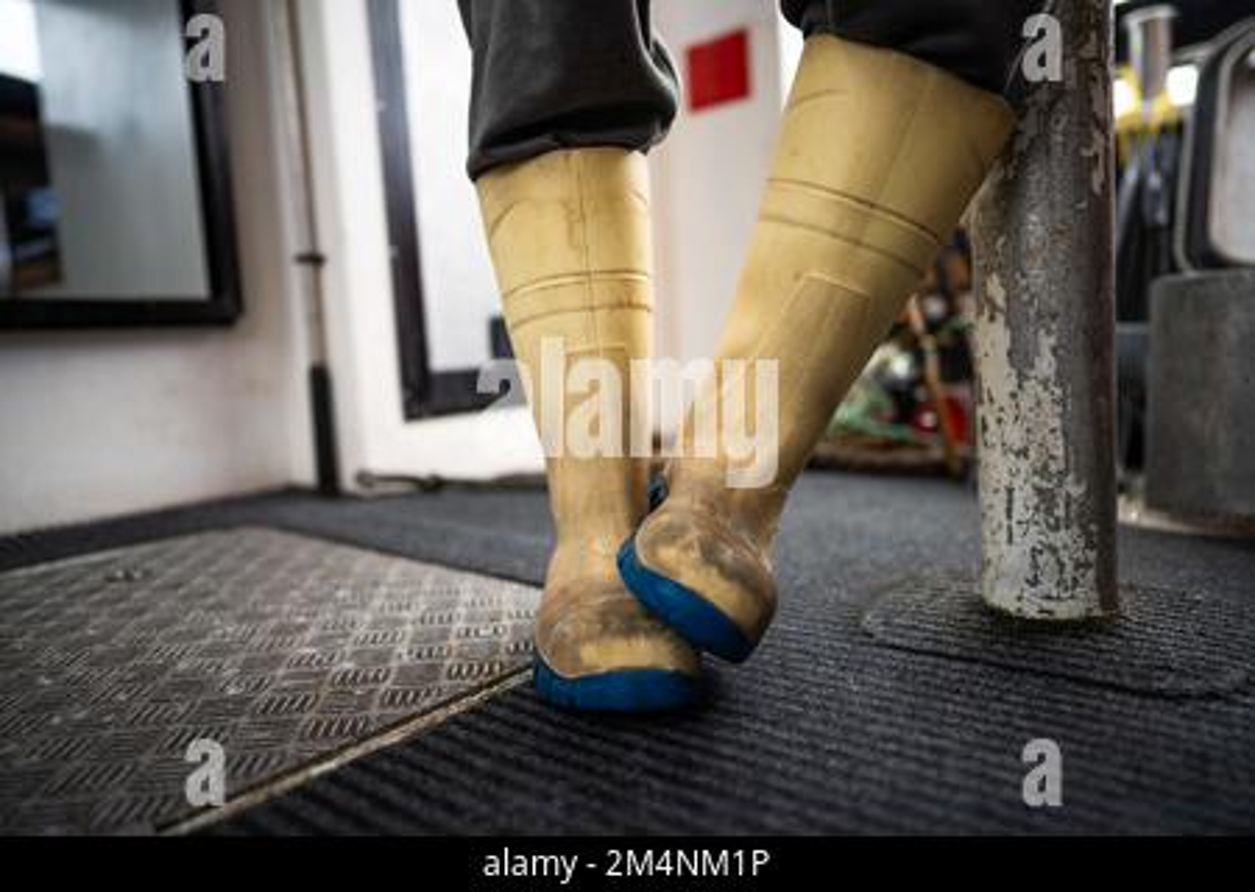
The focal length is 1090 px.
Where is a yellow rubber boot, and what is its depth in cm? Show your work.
Location: (815, 310)
Edges: (676, 628), (916, 59)
Span in the image = sqrt((916 - 676)^2 + (628 - 59)^2) = 618 px
Physical span: about 35.0 cm
Depth = focal length * physical span / span in the image = 1090 * 35.0 / 618 = 61.7 cm
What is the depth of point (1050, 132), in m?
0.786
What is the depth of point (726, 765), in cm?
59.6
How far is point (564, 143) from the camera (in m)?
0.682
